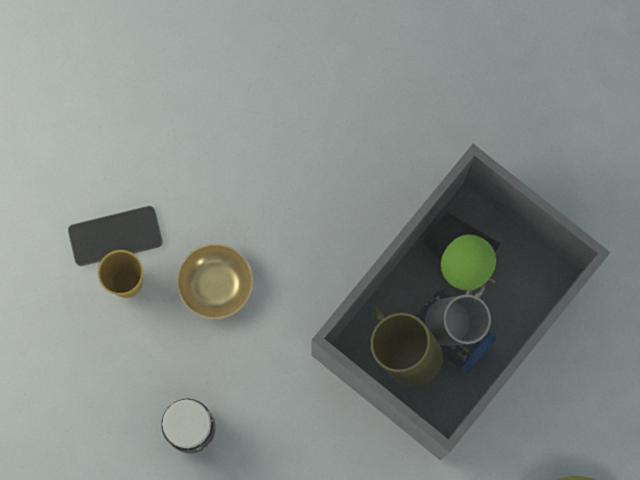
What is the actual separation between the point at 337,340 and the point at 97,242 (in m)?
0.410

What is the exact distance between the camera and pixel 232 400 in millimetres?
3184

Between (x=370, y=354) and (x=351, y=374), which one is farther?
(x=370, y=354)

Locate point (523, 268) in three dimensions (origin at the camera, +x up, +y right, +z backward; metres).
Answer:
(-0.045, 0.322, -3.216)

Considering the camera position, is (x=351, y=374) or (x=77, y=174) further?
(x=77, y=174)

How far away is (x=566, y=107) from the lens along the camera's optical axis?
128.42 inches

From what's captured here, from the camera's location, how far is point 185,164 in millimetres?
3244

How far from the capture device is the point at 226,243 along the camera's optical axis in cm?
322.4

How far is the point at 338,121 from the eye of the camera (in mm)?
3257

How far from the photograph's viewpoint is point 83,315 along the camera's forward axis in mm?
3204

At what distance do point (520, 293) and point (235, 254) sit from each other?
0.454m

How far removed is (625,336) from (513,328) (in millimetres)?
177

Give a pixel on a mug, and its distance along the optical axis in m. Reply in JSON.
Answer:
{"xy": [406, 349], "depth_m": 3.089}

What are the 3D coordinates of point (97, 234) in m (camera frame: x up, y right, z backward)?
(0.009, -0.352, -3.217)

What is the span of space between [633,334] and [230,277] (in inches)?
25.26

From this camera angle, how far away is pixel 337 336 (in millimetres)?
3193

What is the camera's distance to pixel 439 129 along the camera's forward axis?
10.679 feet
